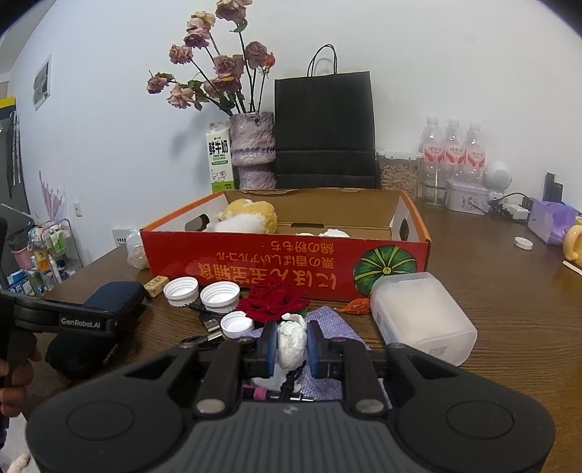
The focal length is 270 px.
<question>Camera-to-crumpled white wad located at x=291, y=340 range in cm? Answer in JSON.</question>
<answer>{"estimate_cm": 13.2}</answer>
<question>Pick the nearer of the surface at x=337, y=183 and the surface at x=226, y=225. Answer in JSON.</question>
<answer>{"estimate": "surface at x=226, y=225"}</answer>
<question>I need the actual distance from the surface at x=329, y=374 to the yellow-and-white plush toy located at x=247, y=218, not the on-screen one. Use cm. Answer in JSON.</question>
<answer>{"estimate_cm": 32.6}</answer>
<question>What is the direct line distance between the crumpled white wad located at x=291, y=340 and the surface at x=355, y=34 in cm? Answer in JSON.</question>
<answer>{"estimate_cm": 80.8}</answer>
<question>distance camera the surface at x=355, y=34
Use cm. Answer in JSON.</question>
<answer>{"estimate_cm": 53.9}</answer>
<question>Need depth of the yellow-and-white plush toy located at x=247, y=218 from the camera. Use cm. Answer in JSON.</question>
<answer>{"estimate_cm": 39.0}</answer>
